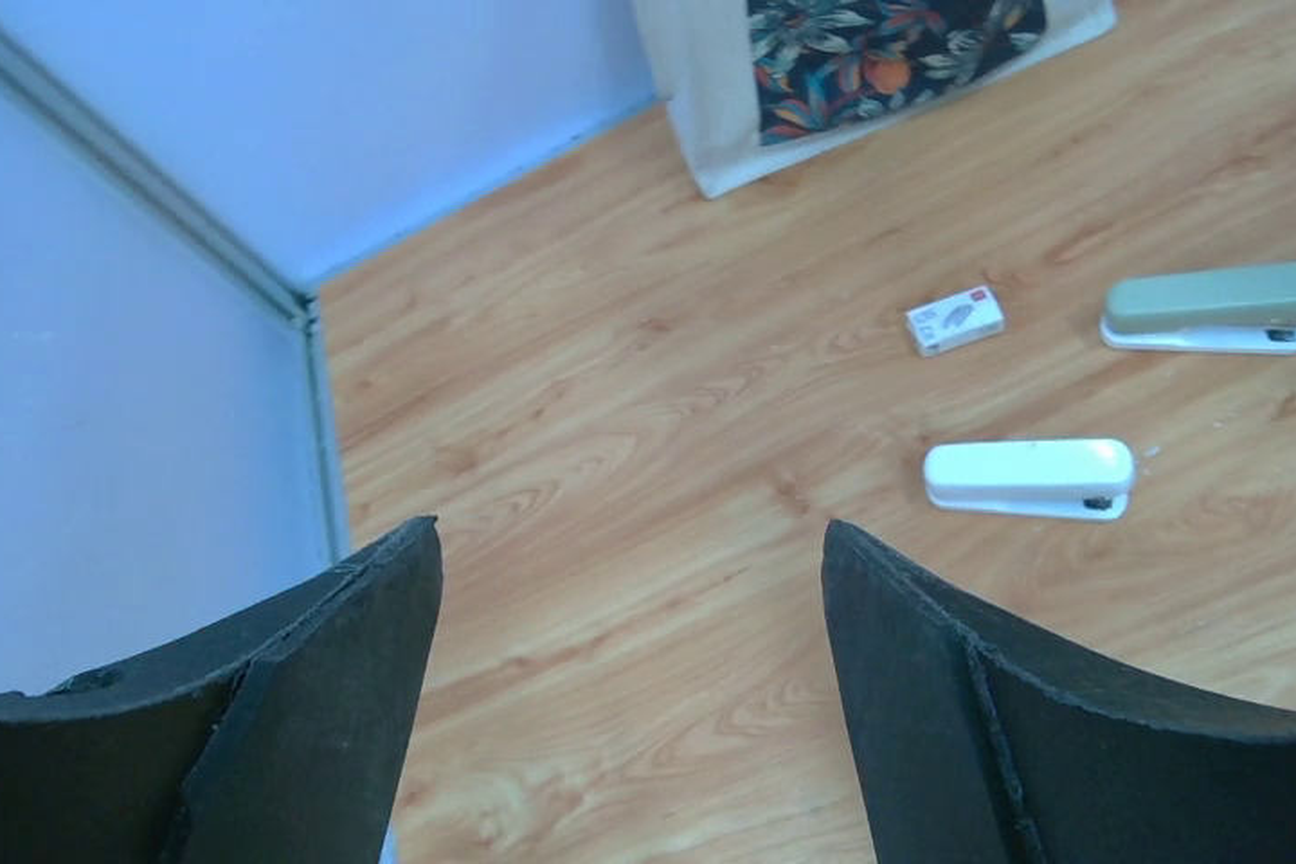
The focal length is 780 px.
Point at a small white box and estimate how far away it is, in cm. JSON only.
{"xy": [958, 319], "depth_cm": 50.7}
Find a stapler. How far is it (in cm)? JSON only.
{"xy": [1241, 310], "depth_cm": 42.8}
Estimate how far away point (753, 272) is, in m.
0.602
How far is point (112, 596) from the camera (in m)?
0.452
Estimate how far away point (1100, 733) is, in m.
0.061
